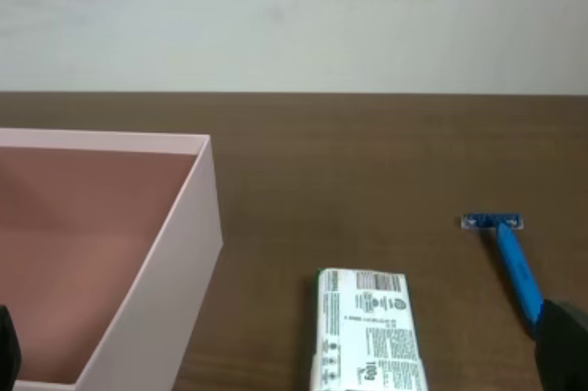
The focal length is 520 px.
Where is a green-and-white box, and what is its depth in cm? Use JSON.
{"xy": [368, 375], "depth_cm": 24.8}
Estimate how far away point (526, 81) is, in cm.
59.1
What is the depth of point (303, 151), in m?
0.50
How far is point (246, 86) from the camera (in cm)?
63.8
